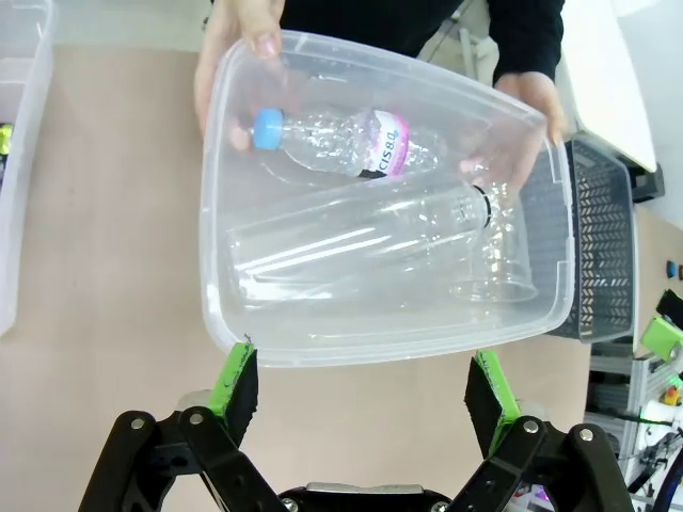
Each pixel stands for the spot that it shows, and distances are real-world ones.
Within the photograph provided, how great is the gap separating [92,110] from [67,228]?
12.9cm

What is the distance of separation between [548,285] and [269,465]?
1.168 feet

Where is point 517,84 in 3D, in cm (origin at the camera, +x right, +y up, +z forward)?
(19.0, 19.1, 35.9)

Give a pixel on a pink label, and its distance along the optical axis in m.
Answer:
(391, 144), 0.300 m

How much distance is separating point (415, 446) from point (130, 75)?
577mm

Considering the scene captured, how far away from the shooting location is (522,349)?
57.7cm

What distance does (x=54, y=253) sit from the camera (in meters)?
0.309

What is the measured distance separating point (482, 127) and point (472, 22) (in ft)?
6.776

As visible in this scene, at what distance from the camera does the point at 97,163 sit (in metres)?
0.332

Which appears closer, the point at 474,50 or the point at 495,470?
the point at 495,470

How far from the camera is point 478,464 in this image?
526 millimetres

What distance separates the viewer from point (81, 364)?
31.4cm

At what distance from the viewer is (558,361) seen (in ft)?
2.051

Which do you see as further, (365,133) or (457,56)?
(457,56)

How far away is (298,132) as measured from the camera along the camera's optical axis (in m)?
0.295

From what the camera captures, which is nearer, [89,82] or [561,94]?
[89,82]

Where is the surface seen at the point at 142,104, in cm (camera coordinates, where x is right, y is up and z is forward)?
(-21.3, 16.9, 35.3)

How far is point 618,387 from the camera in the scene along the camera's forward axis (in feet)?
5.165
